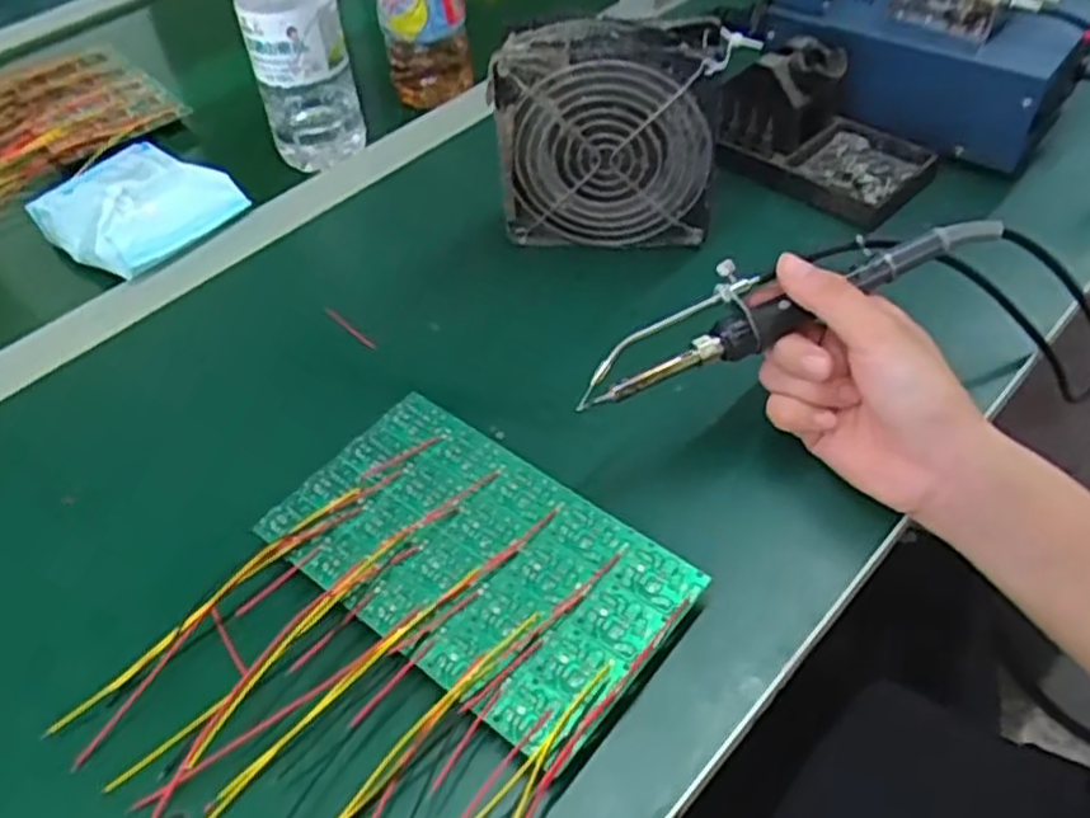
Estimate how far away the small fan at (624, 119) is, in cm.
49.6
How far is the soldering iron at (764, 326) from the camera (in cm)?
39.3
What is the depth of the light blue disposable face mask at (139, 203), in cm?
55.9
